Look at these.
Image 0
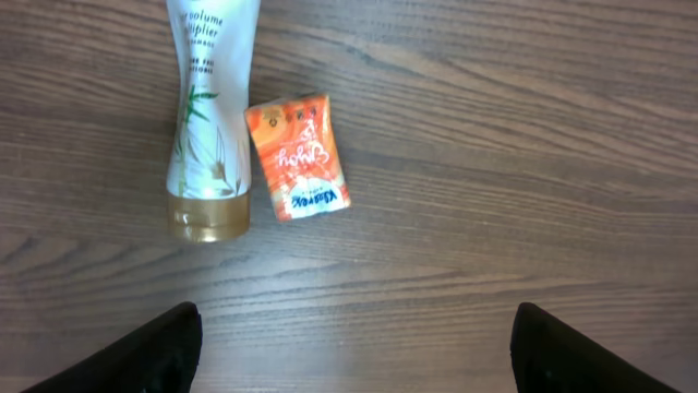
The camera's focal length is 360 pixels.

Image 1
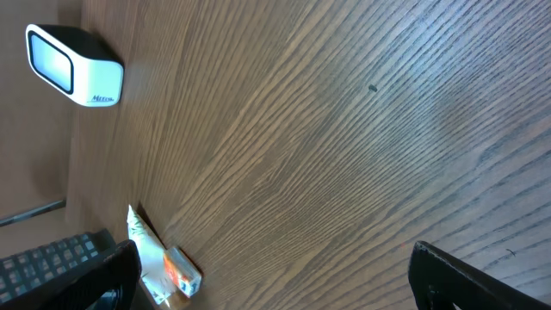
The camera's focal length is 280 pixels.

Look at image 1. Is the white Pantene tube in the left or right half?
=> Left
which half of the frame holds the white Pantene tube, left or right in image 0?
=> Left
